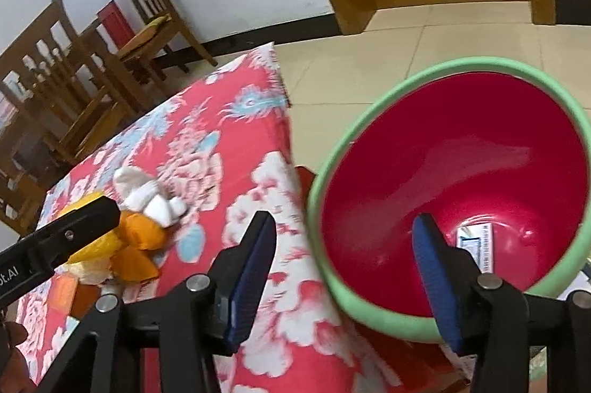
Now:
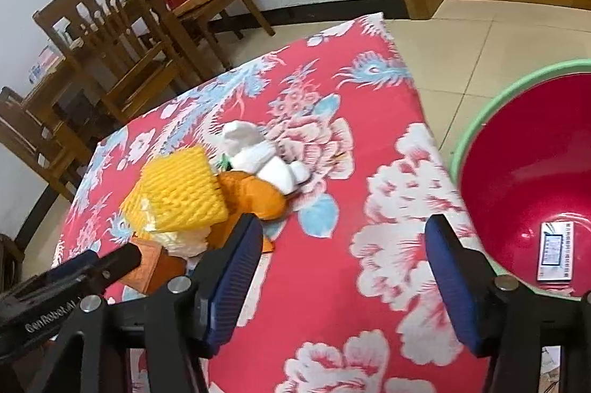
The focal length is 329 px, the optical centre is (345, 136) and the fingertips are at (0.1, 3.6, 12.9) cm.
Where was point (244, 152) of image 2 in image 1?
[133, 193]
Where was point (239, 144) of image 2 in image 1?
[128, 186]
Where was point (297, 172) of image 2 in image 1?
[175, 207]
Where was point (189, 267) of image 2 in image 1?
[103, 293]
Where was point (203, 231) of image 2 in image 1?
[103, 262]
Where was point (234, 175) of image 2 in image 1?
[125, 214]
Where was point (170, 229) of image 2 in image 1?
[74, 261]
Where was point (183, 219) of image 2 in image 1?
[79, 252]
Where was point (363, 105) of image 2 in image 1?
[235, 138]
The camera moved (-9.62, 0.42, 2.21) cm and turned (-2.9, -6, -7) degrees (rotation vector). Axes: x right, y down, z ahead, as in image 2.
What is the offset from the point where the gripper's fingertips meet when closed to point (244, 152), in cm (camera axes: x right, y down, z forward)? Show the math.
In image 1: (133, 193)
Lens distortion: too large to triangulate
Depth ≈ 26.6 cm
Right of the camera ≈ -8.5 cm
Down from the camera ≈ 1.4 cm
Offset = (right, down, depth) − fingertips = (-8.5, 1.4, 26.6) − (0.1, 3.6, 12.9) = (-8.6, -2.2, 13.7) cm
If I closed now, would that point be between the fingertips? no
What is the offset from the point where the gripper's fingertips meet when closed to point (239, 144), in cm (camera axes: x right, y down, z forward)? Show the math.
In image 1: (128, 186)
Lens distortion: too large to triangulate
Depth ≈ 26.5 cm
Right of the camera ≈ -8.9 cm
Down from the camera ≈ 0.7 cm
Offset = (right, down, depth) − fingertips = (-8.9, 0.7, 26.5) − (0.1, 3.6, 12.9) = (-9.0, -2.9, 13.6) cm
If I closed now, would that point be between the fingertips? no
